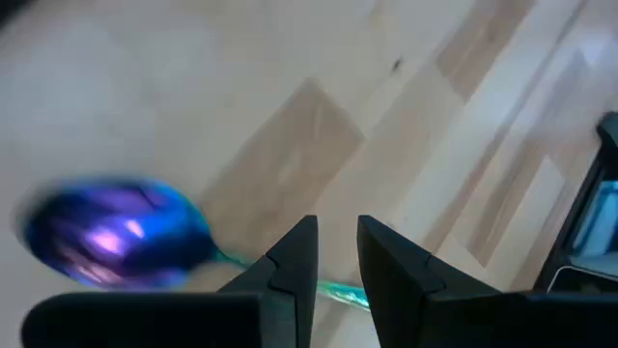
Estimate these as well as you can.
What's the horizontal offset of the purple bowl @ (117, 232) from the tool tip in this view, in centimetres?
8.4 cm to the left or so.
The handle @ (333, 291): still ahead of the fingertips after they advance 2 cm in the direction they face? Reply YES or NO.
YES
Please check if the fingers are aligned to the handle @ (333, 291) within 3 cm. Reply YES or NO.
NO
The purple bowl @ (117, 232) relative to the end effector axis, up/down, as seen from the wrist camera, in centimetres?
Jog 0.5 cm down.
I'd like the distance from the camera to the purple bowl @ (117, 232). In centimetres, please.
11.8 cm.
